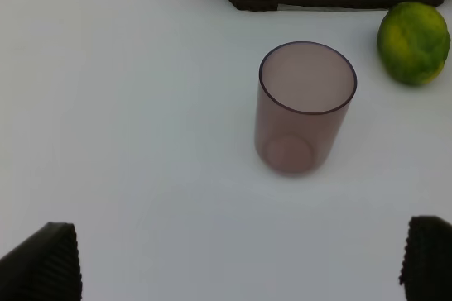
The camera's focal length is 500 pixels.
What gripper opening do I need for the green fruit at [414, 43]?
(1) 3.5 centimetres (2) 2.0 centimetres (3) 11.7 centimetres (4) 6.4 centimetres
Answer: 4
Compute the depth of the green fruit at [414, 43] in camera coordinates.
(1) 11.2 centimetres (2) 43.0 centimetres (3) 22.0 centimetres
Answer: 2
